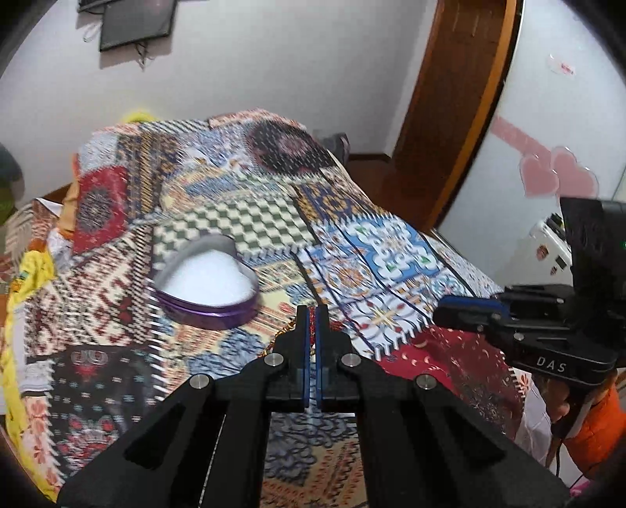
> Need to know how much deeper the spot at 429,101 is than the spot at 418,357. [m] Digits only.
1.306
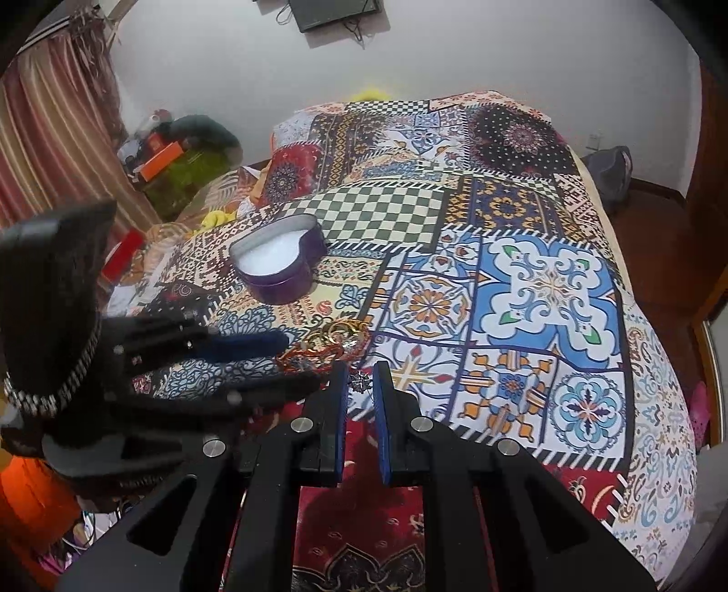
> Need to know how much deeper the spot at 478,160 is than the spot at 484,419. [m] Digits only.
0.346
